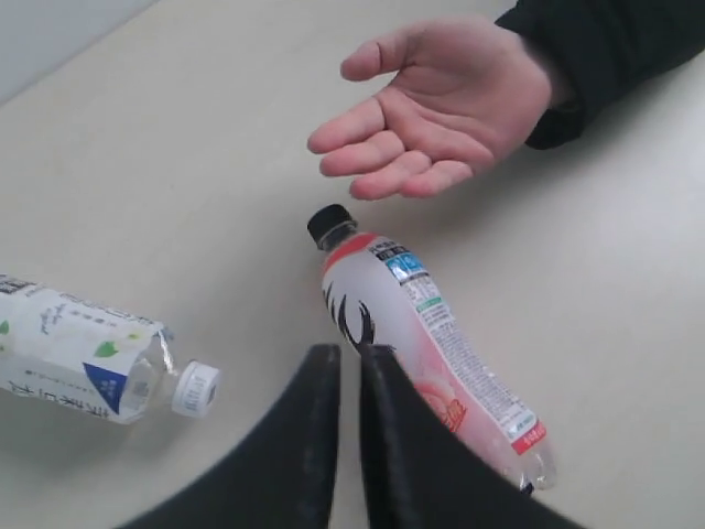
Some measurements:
Please say distance from gripper finger tip until the black cap. (in millimeters) Tell me briefly. The separation between the fingertips and the black cap measures 243 millimetres.
